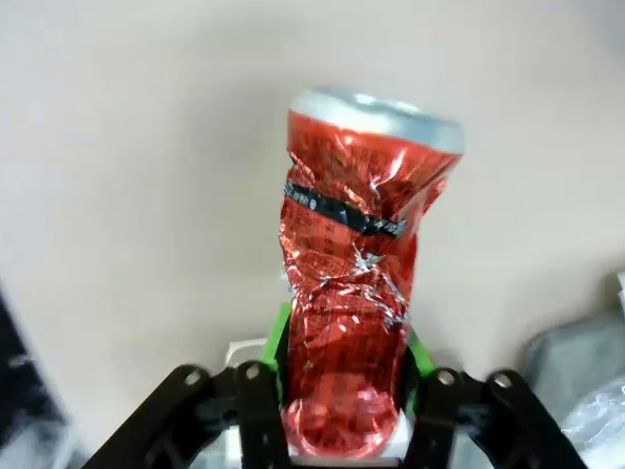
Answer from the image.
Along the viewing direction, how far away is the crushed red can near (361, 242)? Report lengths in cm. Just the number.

11.4

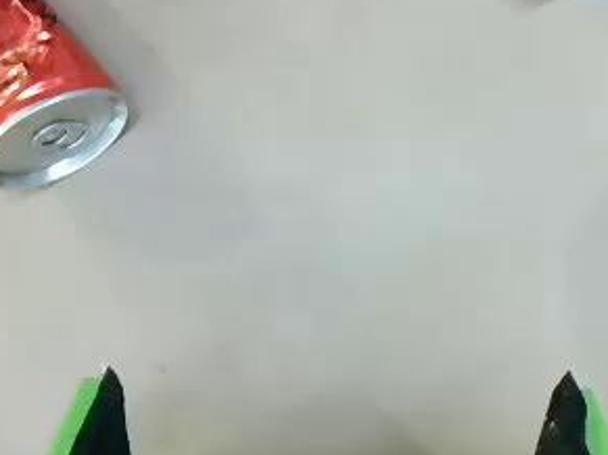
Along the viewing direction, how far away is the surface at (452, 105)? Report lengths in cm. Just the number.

24.2

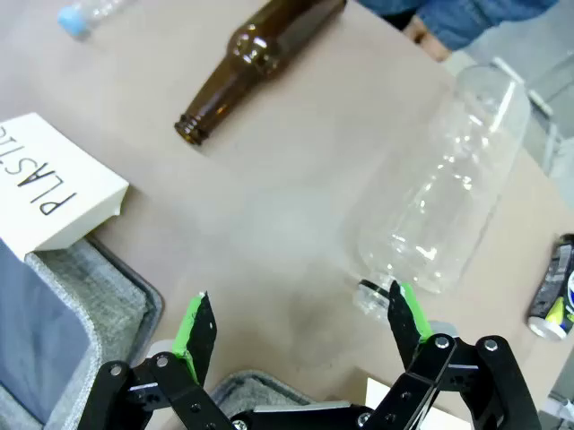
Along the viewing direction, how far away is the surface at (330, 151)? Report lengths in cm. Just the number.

26.5

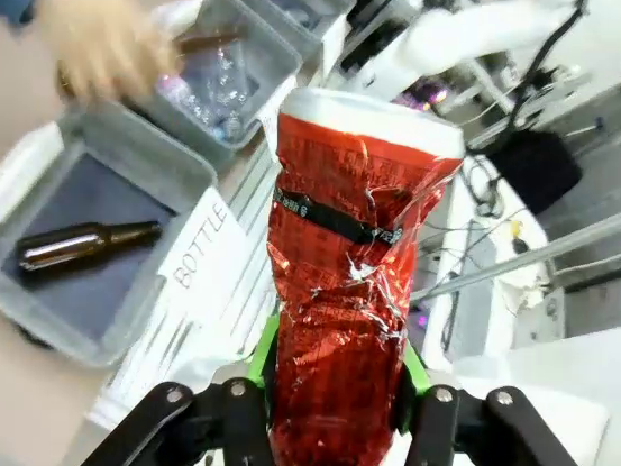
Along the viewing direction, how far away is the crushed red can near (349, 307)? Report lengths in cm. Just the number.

11.6

